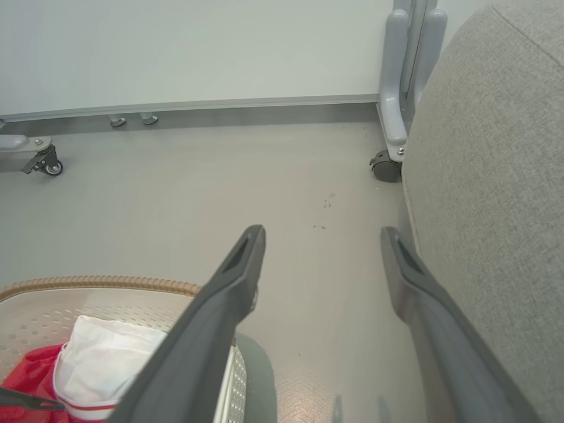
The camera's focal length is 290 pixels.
- the point at <529, 118> range from camera: 15.7 cm.
- the point at <147, 185> to the point at <287, 154> dist: 29.8 cm.
- the point at <103, 131> vs the point at <177, 214> closest: The point at <177, 214>.
- estimated depth of the point at <287, 154>: 62.2 cm.
- camera range to the point at <147, 185>: 62.3 cm.
